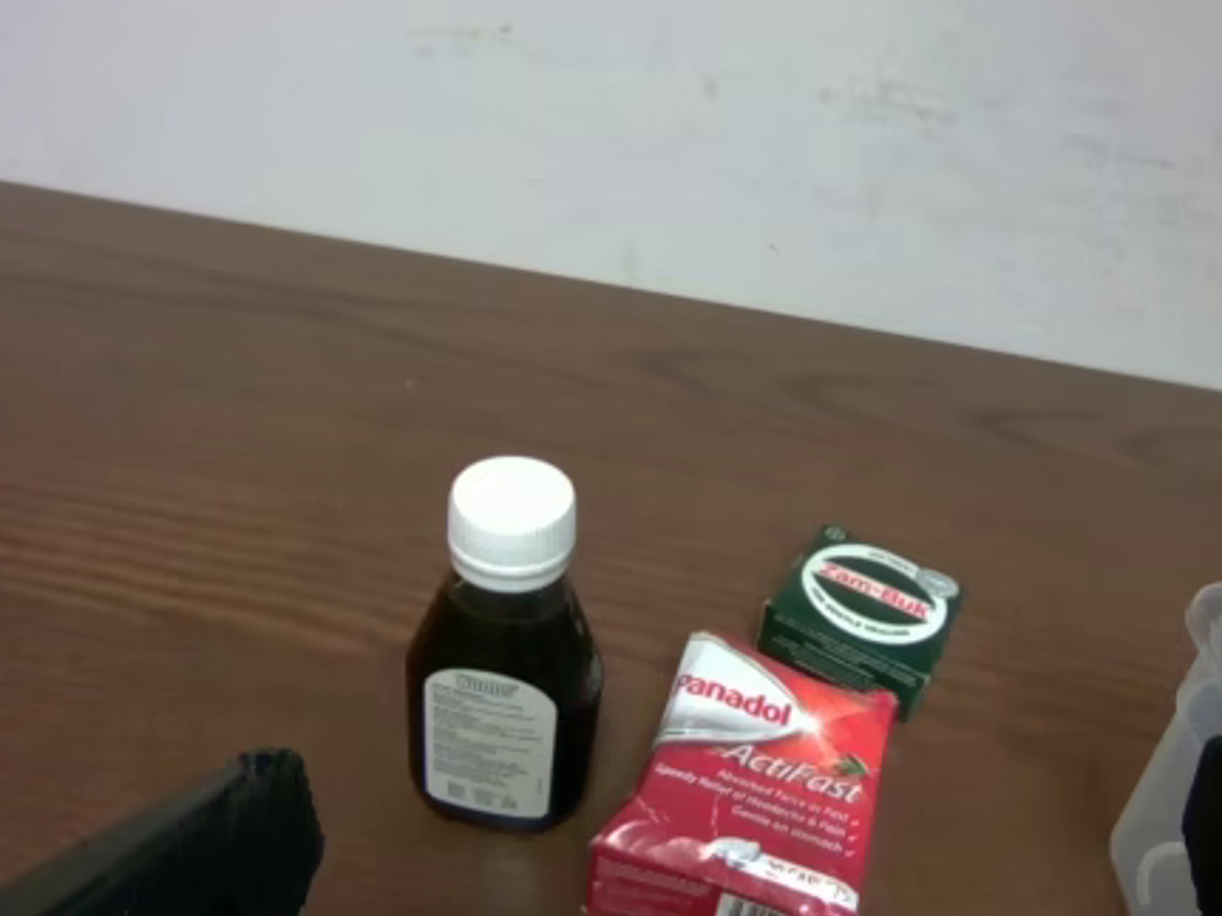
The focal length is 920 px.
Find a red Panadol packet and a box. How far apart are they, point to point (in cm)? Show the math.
Red Panadol packet: pixel (732, 846), depth ≈ 23.7 cm
Box: pixel (857, 616), depth ≈ 33.1 cm
Offset in the image plane ≈ 6.3 cm
Depth offset = 33.1 - 23.7 = 9.4 cm
Distance = √(offset in the image plane² + depth offset²) = √(6.3² + 9.4²) = 11.3 cm
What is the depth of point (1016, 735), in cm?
33.5
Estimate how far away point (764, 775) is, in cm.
25.5
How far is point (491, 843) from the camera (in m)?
0.26
